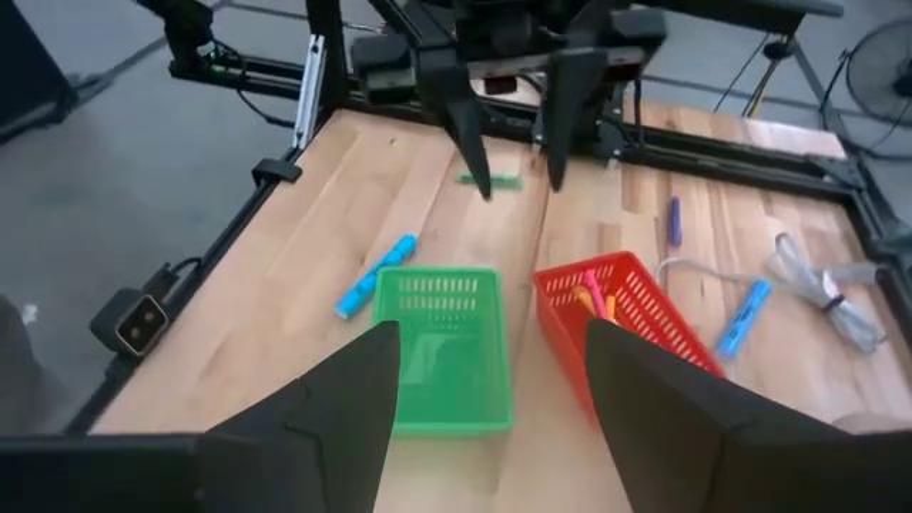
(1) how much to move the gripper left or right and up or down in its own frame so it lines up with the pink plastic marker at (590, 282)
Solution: In the gripper's own frame, pointing the fingers straight at the pink plastic marker at (590, 282) calls for a shift of 12.4 centimeters to the right and 12.3 centimeters down.
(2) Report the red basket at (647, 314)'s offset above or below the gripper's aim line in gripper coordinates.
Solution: The TCP, moving up or down in the gripper's own frame to center on the red basket at (647, 314), needs to go 14.9 centimeters down.
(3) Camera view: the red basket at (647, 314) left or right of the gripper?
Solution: With respect to the fingers, the red basket at (647, 314) is located on the right.
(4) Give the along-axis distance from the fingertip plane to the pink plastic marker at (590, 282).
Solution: The fingertips would draw level with the pink plastic marker at (590, 282) after a forward move of 31.7 centimeters.
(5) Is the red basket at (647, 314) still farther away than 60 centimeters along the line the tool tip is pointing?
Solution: no
